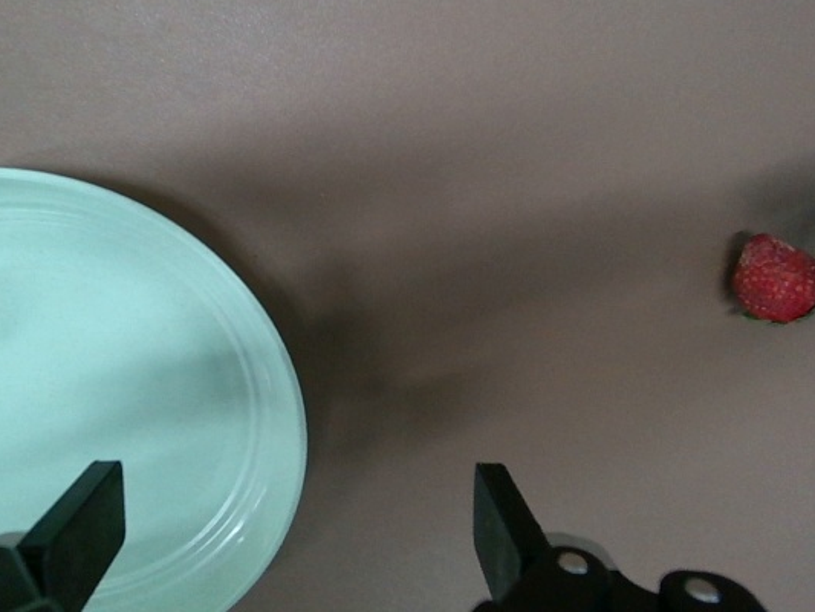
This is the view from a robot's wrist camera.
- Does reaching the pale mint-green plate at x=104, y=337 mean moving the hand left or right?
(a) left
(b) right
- a
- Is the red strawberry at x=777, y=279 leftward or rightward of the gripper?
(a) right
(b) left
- a
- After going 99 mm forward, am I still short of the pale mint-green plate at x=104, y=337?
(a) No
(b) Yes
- a
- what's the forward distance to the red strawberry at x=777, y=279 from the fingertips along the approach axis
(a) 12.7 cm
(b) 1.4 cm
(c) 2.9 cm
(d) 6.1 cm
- d
